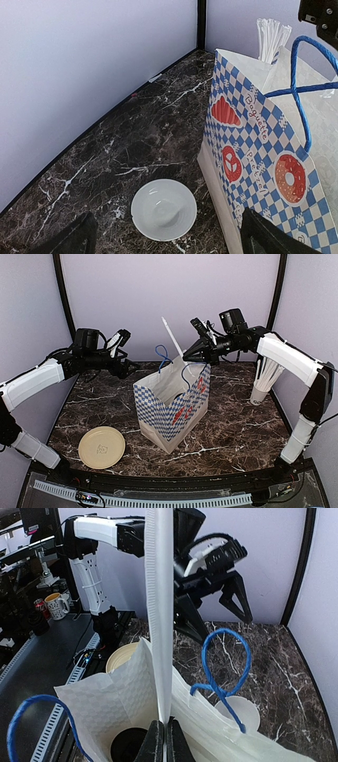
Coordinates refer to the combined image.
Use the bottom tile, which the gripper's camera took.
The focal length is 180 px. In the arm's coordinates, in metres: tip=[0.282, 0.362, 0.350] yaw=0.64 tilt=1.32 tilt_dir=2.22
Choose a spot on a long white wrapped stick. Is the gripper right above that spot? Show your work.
Long white wrapped stick: at (159, 614)
Where the gripper would land: (164, 727)
Error right in the picture ≈ -0.001 m
Error up in the picture ≈ 0.022 m
Picture right, in the arm's axes = (cos(yaw), sin(yaw)) = (cos(0.64), sin(0.64)) = (0.802, 0.597)
Picture up, in the arm's axes = (-sin(yaw), cos(yaw)) = (-0.597, 0.802)
Move = error right · picture right + error up · picture up = -0.001 · (0.802, 0.597) + 0.022 · (-0.597, 0.802) = (-0.014, 0.017) m
New position = tip + move = (0.282, 0.362) + (-0.014, 0.017) = (0.268, 0.379) m
Length of the move = √((-0.014)² + 0.017²) = 0.022 m
Lined up (within 0.02 m)? 0.022 ≥ 0.02, so no
